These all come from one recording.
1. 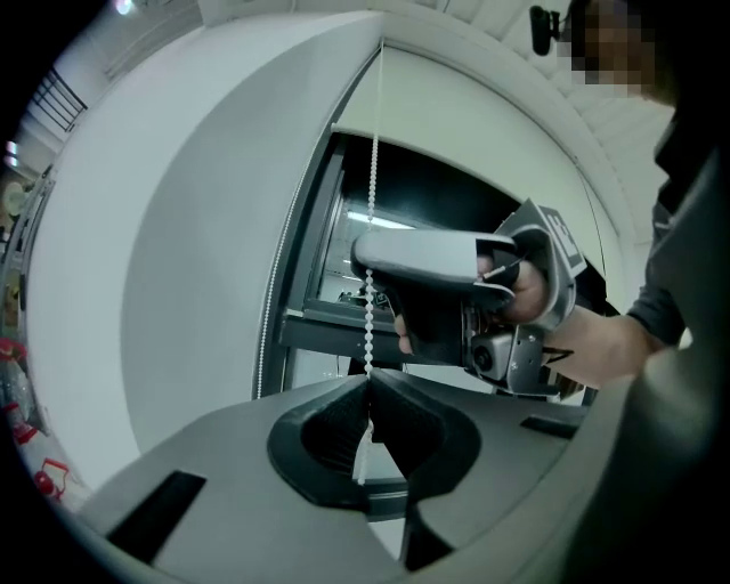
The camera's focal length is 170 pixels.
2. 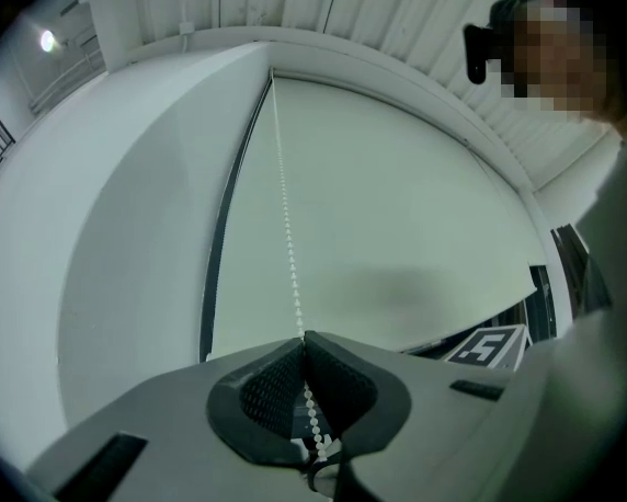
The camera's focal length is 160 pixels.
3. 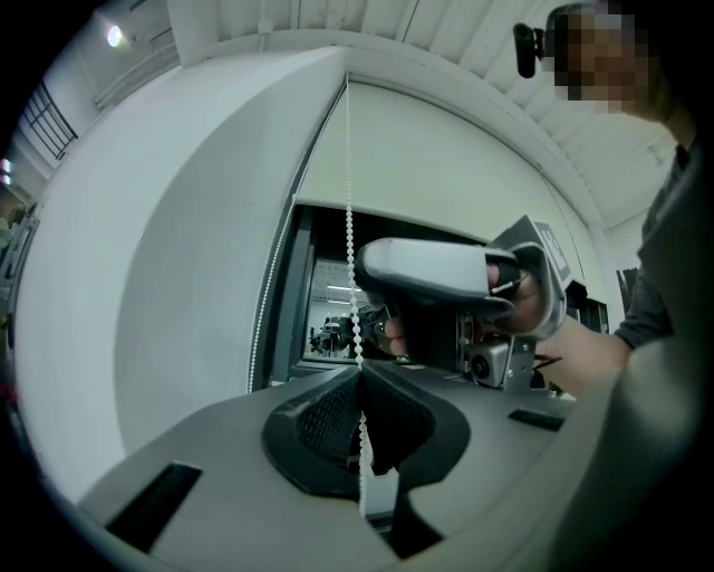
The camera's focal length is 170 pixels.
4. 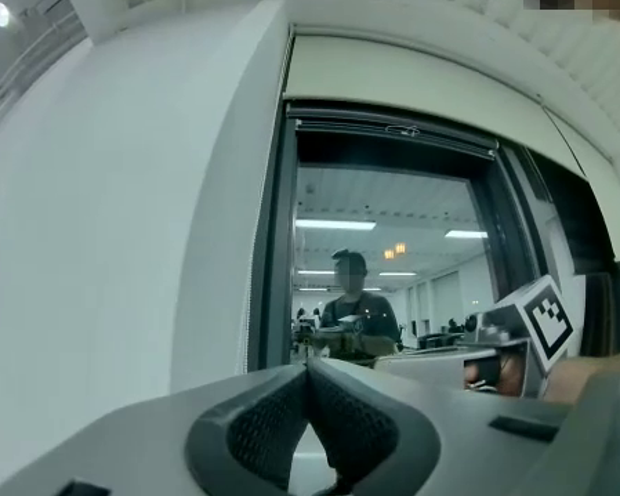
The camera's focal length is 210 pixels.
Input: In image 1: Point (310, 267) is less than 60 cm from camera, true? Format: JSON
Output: {"estimate": true}
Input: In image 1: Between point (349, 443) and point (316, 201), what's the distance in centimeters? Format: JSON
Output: {"estimate_cm": 41.1}
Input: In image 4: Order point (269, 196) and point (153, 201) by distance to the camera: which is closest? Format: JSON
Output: {"estimate": "point (153, 201)"}
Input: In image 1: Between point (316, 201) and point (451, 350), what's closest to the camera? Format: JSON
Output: {"estimate": "point (451, 350)"}
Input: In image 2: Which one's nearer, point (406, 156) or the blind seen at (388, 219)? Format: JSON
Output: {"estimate": "blind seen at (388, 219)"}
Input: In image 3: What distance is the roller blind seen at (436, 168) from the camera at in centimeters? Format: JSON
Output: {"estimate_cm": 42.6}
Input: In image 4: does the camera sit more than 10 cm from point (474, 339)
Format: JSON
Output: {"estimate": true}
